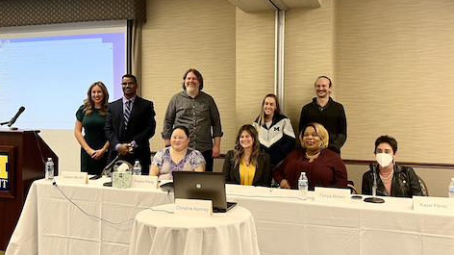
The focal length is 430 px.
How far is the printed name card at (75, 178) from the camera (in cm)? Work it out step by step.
Edge pixels: (59, 176), (88, 178)
True size ≈ 22.2 cm
Size in pixels = √((88 − 59)² + (178 − 176)²) = 29 px
Depth = focal length × true size ÷ size in pixels = 430 × 22.2 ÷ 29 = 329.2 cm
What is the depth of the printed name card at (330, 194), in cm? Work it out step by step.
Edge pixels: (314, 193), (351, 195)
True size ≈ 23.1 cm
Size in pixels = √((351 − 314)² + (195 − 193)²) = 37 px
Depth = focal length × true size ÷ size in pixels = 430 × 23.1 ÷ 37 = 268.5 cm
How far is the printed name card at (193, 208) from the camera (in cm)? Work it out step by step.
Edge pixels: (174, 206), (212, 208)
True size ≈ 20.5 cm
Size in pixels = √((212 − 174)² + (208 − 206)²) = 38 px
Depth = focal length × true size ÷ size in pixels = 430 × 20.5 ÷ 38 = 232.0 cm
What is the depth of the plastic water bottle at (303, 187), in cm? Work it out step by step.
Edge pixels: (302, 171), (303, 200)
True size ≈ 17.9 cm
Size in pixels = √((303 − 302)² + (200 − 171)²) = 29 px
Depth = focal length × true size ÷ size in pixels = 430 × 17.9 ÷ 29 = 265.4 cm
